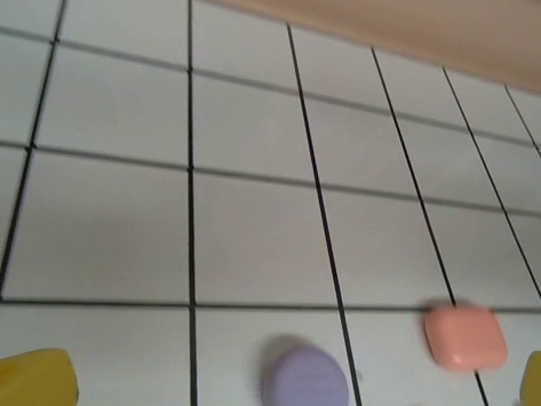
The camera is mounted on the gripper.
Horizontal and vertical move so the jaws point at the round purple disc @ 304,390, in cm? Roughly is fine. right by 0; down by 12
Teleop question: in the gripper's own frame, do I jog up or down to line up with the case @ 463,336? down
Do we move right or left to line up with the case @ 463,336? right
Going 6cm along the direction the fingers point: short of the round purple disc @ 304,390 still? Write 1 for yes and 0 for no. 1
